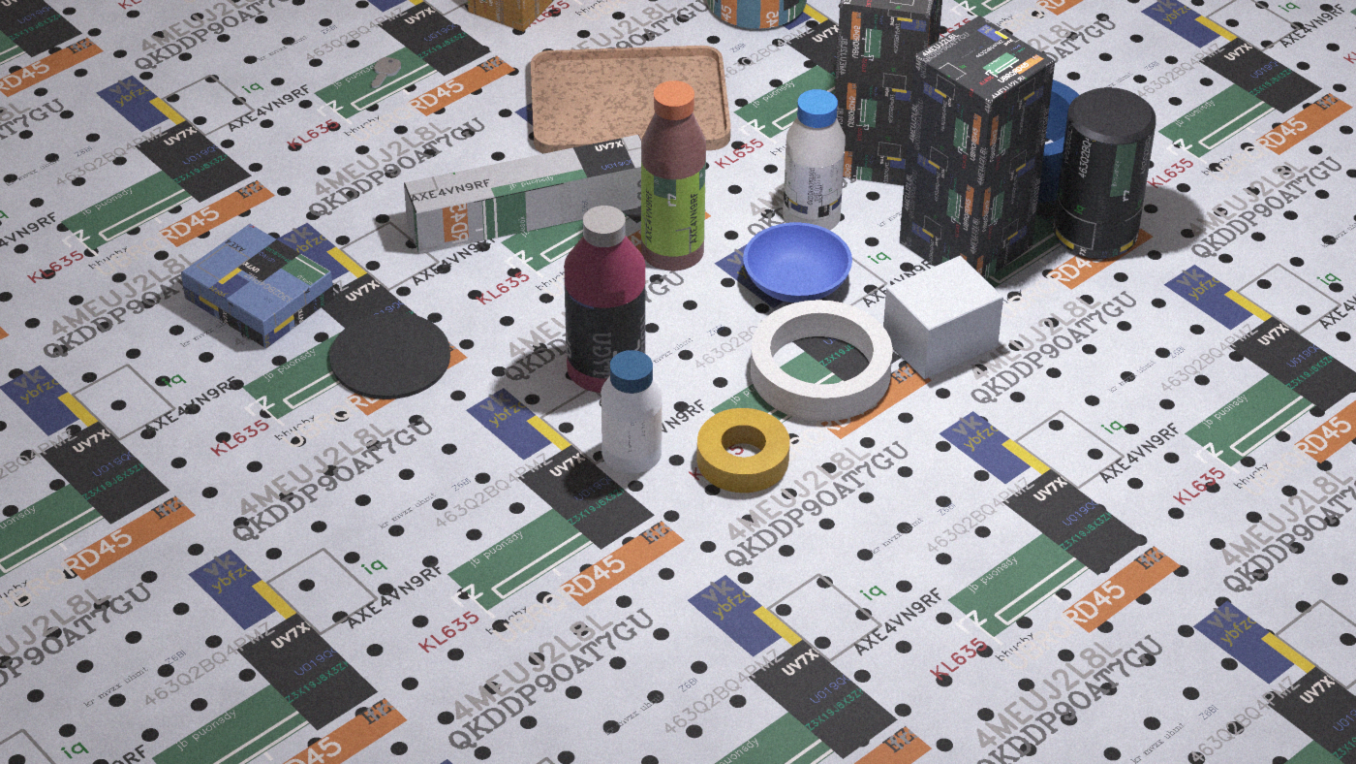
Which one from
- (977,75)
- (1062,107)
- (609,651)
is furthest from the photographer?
(1062,107)

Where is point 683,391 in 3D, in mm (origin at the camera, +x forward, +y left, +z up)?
(2115, -4, -7)

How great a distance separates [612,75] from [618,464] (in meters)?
0.450

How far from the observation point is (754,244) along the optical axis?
2.197 metres

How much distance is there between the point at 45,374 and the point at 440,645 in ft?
1.315

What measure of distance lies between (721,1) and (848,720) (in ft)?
2.471

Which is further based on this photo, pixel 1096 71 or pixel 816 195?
pixel 1096 71

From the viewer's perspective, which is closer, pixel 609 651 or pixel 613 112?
pixel 609 651

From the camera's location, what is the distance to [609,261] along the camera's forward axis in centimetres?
203.8

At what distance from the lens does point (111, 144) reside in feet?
7.583

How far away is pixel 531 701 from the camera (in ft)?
6.250

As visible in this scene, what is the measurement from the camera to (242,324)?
2.145 metres

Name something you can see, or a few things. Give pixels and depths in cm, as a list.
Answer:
- bowl [797, 262]: 221.1 cm

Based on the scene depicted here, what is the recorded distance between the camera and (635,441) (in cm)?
203.2

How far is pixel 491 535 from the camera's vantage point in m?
2.011

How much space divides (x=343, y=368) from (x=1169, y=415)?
0.607m

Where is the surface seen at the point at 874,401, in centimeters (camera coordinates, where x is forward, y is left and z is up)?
(210.3, -14.3, -1.4)

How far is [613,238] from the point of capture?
2028 mm
